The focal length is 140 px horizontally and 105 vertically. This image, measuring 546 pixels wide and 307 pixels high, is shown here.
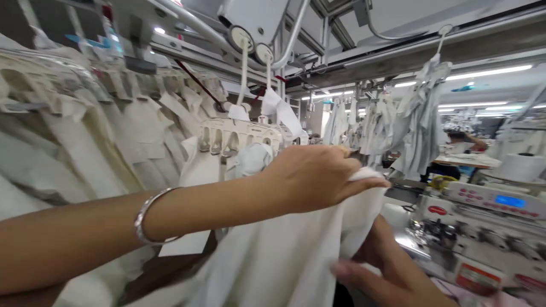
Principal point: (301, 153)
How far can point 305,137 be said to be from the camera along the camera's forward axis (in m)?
0.391

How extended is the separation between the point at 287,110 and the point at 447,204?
501mm

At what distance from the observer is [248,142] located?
35.9cm

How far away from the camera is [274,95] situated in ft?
1.150

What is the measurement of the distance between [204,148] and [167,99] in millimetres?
320

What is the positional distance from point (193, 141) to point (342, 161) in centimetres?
44.9

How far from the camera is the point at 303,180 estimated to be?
117 mm

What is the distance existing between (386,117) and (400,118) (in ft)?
1.629

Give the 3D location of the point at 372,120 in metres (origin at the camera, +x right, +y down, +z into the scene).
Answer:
(1.050, -0.650, 2.023)

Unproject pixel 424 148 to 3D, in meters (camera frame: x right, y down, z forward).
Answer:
(1.045, -0.060, 1.160)

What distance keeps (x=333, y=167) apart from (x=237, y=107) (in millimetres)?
336

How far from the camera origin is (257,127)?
1.103 ft

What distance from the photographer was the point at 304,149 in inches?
5.19

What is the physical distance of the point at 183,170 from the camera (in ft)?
1.446

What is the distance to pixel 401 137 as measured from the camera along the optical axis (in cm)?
133.5

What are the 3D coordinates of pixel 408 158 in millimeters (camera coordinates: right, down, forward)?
(978, 59, 1254)

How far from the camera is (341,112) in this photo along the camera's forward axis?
1795mm
